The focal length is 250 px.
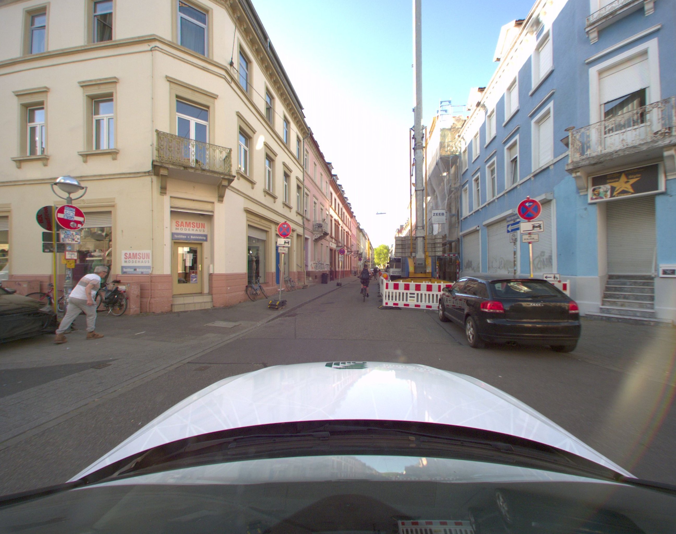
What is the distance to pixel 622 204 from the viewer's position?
7855 millimetres

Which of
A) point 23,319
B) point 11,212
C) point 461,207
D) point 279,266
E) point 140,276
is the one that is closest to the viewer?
point 23,319

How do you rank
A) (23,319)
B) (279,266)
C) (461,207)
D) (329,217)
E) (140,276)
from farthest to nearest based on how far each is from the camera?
(329,217)
(461,207)
(279,266)
(140,276)
(23,319)

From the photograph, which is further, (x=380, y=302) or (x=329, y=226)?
(x=329, y=226)

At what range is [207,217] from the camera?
33.1ft

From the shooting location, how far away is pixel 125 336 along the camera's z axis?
5.88 metres

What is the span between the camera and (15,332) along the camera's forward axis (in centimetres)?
482

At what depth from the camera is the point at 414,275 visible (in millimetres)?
16452

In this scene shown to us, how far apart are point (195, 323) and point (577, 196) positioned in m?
12.0

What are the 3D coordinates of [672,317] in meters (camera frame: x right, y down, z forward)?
(8.23, 1.30, 6.31)

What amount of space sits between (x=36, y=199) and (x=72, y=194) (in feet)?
5.18

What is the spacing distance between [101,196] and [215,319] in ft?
19.4

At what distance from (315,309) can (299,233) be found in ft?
31.5

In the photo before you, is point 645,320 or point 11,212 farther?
point 11,212

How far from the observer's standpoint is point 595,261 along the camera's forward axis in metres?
7.49

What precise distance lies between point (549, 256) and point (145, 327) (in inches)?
508

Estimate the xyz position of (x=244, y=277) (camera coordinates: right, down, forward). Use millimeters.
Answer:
(-4246, 499, 10971)

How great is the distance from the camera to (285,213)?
15.9m

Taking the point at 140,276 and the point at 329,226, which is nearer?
the point at 140,276

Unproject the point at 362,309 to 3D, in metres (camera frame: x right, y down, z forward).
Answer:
(0.75, 1.64, 9.54)

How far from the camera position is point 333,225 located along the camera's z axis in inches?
1252

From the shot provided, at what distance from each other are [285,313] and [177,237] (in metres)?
4.91

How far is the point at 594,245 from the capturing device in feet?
24.6
